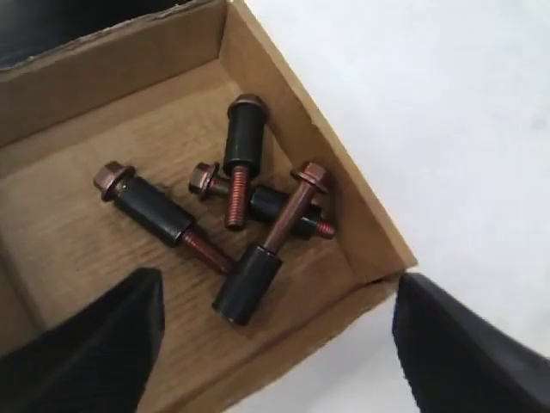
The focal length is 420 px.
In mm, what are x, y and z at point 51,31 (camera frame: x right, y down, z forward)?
(-118, -83, 226)

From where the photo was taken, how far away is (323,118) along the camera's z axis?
0.190 m

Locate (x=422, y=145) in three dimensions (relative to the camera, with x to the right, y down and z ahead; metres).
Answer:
(0.083, -0.024, 0.241)

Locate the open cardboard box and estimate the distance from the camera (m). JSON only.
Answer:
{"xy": [344, 181], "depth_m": 0.185}

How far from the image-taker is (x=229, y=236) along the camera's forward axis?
8.06 inches

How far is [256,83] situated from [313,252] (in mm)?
88

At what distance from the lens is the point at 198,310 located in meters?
0.193

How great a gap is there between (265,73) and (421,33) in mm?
124

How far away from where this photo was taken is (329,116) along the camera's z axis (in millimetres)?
237

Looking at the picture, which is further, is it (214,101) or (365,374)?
(214,101)

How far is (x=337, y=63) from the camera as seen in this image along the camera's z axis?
0.817ft

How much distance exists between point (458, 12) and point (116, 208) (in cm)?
24.0

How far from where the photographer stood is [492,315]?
0.217 m

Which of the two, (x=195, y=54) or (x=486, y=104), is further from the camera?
(x=486, y=104)

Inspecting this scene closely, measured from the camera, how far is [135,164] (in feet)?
0.686

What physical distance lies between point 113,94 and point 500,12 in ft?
0.815

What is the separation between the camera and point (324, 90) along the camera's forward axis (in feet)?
0.793

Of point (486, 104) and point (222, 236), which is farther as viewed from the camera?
point (486, 104)
